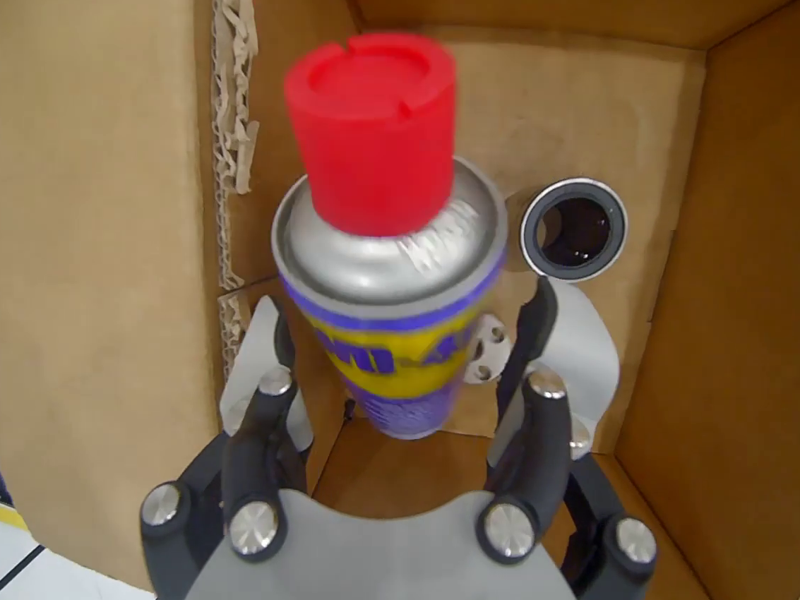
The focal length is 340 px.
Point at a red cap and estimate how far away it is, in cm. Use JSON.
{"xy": [371, 111], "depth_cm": 5.2}
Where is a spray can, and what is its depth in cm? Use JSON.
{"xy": [387, 243], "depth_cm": 7.3}
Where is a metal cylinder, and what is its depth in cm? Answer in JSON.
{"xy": [394, 308], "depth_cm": 7.5}
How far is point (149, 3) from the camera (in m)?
0.079
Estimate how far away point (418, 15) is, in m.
0.193
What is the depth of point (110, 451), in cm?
12.3
